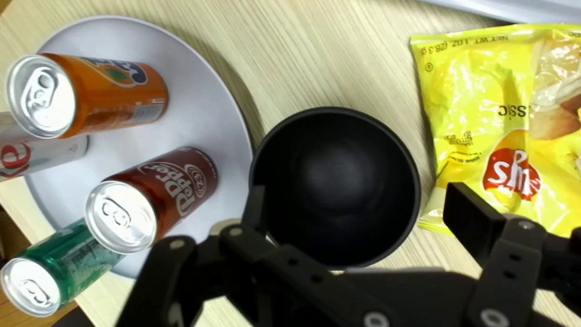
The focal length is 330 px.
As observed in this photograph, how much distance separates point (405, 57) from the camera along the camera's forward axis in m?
0.259

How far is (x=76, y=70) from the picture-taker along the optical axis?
21.6 cm

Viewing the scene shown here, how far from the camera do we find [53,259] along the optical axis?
26.3cm

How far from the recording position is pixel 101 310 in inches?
15.98

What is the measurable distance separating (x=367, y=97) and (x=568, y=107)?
0.131 meters

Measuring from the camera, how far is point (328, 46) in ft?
0.884

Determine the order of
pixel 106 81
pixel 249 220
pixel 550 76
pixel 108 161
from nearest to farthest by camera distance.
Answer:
1. pixel 249 220
2. pixel 550 76
3. pixel 106 81
4. pixel 108 161

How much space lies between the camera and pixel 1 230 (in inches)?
56.85

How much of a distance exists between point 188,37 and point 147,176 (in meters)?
0.135

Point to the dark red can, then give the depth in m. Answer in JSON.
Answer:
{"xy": [154, 197], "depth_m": 0.224}

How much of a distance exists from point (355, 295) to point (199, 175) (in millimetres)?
227

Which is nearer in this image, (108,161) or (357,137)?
(357,137)

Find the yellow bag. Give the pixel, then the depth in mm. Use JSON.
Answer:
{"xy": [504, 150], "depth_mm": 227}

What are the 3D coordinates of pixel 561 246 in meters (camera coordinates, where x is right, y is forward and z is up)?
(0.087, 0.108, -0.028)

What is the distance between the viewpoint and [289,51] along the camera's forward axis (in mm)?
277

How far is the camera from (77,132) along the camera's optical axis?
22.7 cm

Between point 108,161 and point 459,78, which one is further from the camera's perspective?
point 108,161

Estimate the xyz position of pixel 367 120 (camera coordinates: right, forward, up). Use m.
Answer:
(0.048, 0.215, 0.025)

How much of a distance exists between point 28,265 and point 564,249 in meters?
0.335
